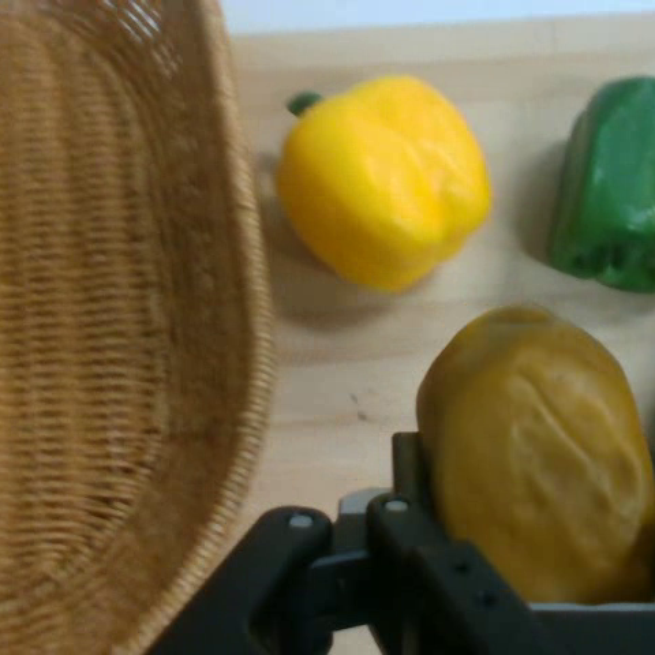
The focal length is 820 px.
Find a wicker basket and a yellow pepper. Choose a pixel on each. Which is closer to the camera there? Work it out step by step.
Wicker basket: at (108, 371), depth: about 33.6 cm
Yellow pepper: at (384, 187), depth: about 30.4 cm
Comparison: 30.4 < 33.6
Closer to the camera: yellow pepper
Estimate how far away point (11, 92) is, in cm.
37.1
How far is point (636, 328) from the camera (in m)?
0.36
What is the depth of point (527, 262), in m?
0.37
